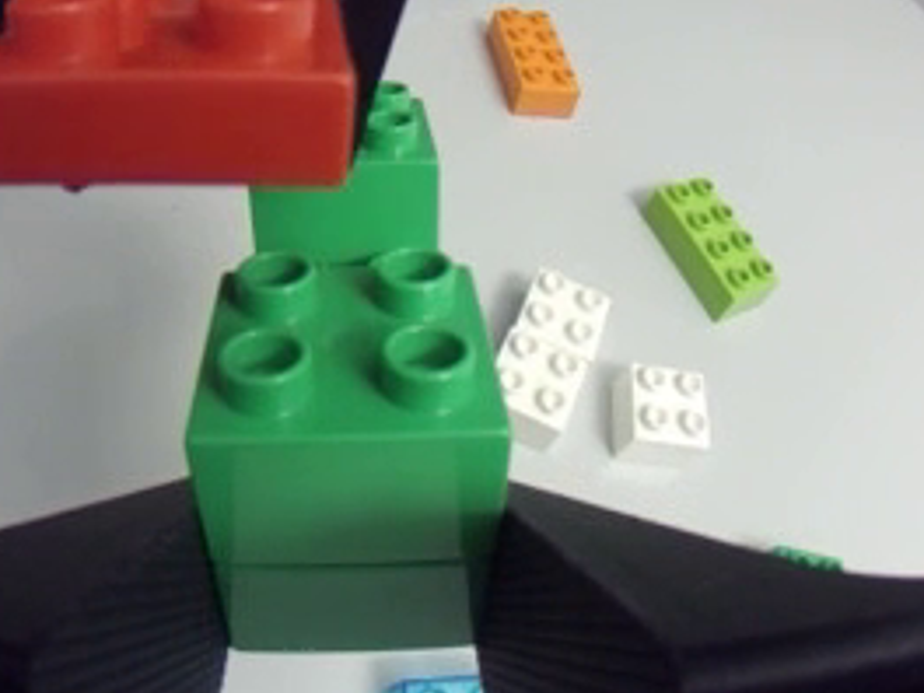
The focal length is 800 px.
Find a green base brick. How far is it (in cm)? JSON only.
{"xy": [344, 428], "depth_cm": 7.6}
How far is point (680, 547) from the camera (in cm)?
6.3
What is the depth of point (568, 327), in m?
0.283
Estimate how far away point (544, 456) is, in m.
0.275
